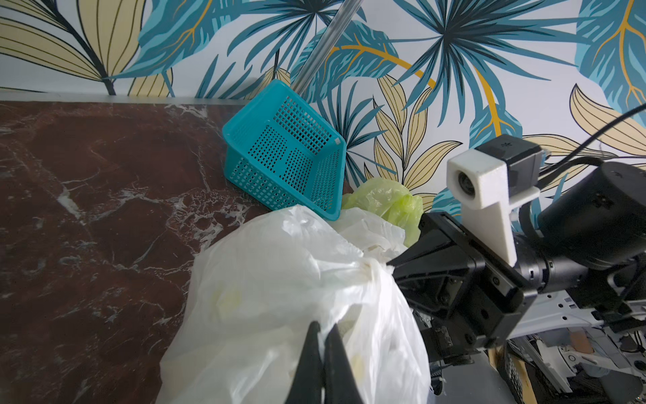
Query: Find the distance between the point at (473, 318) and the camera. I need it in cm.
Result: 18.7 centimeters
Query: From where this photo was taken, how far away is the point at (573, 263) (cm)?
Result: 20.0 centimeters
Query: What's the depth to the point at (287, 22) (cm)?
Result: 58.2 centimeters
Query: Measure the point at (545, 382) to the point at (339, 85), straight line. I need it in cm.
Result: 155.0 centimeters
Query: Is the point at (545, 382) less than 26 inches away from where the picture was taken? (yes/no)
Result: No
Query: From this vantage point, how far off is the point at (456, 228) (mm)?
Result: 212 millimeters
